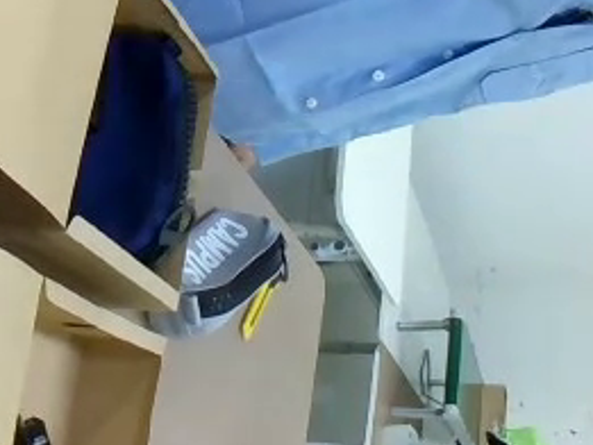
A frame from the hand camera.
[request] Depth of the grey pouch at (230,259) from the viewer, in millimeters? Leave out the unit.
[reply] 897
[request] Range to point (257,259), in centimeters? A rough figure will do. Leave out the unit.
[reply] 92
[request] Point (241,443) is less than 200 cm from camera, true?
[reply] Yes
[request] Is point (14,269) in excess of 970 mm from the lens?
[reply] No
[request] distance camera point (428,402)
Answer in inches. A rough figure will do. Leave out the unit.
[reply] 93
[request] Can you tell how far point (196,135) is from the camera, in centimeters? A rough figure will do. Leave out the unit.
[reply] 79
